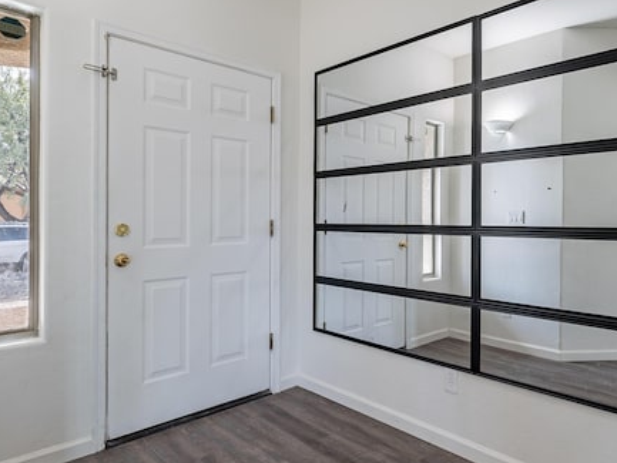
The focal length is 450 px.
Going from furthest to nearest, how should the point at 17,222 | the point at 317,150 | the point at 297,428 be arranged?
the point at 317,150
the point at 297,428
the point at 17,222

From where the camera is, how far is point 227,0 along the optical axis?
8.84ft

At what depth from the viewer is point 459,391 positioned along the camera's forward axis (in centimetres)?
219

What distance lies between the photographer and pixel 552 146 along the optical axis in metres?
1.81

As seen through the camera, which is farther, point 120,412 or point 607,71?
point 120,412

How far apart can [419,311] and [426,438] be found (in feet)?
2.13

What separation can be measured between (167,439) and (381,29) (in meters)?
2.54

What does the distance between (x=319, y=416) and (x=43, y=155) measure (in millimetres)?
1989

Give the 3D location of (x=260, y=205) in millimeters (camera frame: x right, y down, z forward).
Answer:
(-308, -168, 2897)

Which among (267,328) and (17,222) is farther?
(267,328)

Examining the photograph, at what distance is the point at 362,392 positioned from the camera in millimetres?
2689

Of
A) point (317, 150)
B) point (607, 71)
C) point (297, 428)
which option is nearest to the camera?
point (607, 71)

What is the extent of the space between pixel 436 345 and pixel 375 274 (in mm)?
541

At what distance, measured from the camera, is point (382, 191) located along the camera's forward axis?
2.58 m

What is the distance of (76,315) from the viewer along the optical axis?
219cm

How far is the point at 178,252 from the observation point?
8.31ft

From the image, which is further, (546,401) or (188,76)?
(188,76)

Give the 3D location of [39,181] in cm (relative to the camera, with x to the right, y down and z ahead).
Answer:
(-123, -23, 210)

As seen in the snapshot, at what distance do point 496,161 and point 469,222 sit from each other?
0.31 m

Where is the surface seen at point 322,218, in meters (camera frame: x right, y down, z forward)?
(0.10, -0.09, 2.92)

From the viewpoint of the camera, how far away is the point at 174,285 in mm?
2524

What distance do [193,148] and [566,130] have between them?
1.88 meters

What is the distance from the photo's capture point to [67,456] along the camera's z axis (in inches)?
85.7
